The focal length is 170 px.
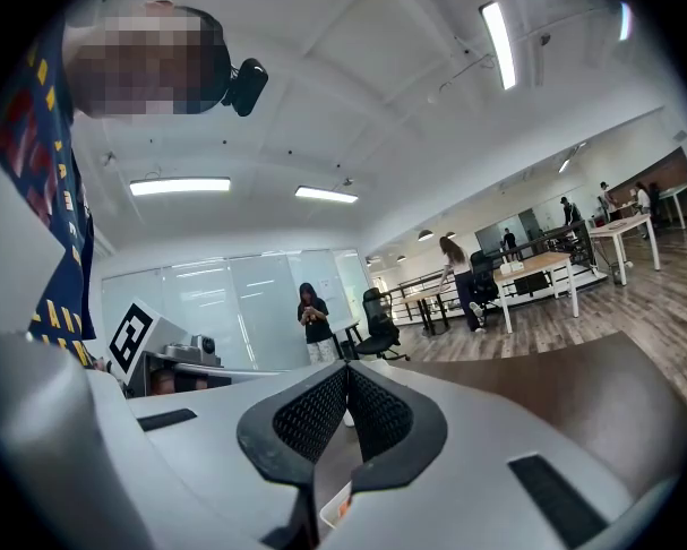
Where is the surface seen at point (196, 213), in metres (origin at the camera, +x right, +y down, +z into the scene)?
(-2.645, -1.115, 2.434)

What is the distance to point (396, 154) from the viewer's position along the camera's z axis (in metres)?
3.061

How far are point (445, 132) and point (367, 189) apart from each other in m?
2.127

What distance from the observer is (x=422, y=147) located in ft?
9.670

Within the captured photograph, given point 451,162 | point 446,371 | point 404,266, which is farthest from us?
point 404,266

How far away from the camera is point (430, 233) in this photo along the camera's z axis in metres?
4.671

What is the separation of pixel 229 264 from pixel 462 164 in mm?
4646

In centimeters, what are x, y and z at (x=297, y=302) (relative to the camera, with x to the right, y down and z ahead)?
(-87.5, 52.1, 313.1)

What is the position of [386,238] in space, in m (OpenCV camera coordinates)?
(1.060, -0.913, 4.087)

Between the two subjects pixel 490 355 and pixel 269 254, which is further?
pixel 269 254

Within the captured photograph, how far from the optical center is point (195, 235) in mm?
2380

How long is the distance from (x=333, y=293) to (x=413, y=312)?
2083 millimetres

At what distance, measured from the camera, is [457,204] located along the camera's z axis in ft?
9.193

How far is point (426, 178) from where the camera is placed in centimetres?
311.9

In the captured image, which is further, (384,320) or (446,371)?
(384,320)

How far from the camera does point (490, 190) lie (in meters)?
2.456

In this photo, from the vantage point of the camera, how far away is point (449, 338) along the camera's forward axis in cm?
228.7

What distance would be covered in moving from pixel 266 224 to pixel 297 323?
203.3 cm

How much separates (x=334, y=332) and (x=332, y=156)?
10.047ft

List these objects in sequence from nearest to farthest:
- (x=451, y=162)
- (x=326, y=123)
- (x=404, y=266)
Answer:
(x=326, y=123)
(x=451, y=162)
(x=404, y=266)

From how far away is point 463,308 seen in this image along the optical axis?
2265 mm

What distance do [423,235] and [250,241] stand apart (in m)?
4.582

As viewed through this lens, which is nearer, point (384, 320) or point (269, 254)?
point (384, 320)
